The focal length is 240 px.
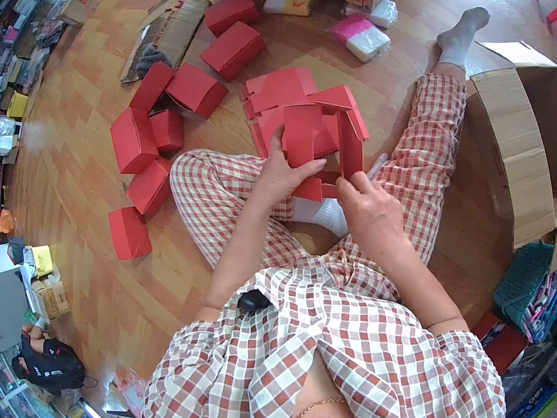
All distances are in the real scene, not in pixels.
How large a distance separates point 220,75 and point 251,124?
0.632 ft

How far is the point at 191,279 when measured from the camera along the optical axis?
2.172 ft

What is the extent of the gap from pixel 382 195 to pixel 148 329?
0.91m

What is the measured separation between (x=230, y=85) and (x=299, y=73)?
0.20 meters

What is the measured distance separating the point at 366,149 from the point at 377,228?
327 millimetres

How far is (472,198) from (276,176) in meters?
0.55

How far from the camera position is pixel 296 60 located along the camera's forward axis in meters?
0.55

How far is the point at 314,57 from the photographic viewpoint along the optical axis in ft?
1.75

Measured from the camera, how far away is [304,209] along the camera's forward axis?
1.673 ft

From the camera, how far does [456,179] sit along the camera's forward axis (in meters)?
0.52

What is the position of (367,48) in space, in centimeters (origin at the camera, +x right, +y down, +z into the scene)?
(21.7, -40.8, 46.5)

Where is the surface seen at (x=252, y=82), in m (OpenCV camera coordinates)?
(-0.075, -0.331, 0.555)

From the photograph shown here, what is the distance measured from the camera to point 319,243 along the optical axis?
0.57 m

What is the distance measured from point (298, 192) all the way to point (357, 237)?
0.426 ft

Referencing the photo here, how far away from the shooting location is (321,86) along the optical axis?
0.54 metres

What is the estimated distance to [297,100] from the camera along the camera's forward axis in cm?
54.0

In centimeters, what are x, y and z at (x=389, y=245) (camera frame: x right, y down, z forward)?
(13.9, 4.6, 27.1)

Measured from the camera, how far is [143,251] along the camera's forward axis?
2.264 feet
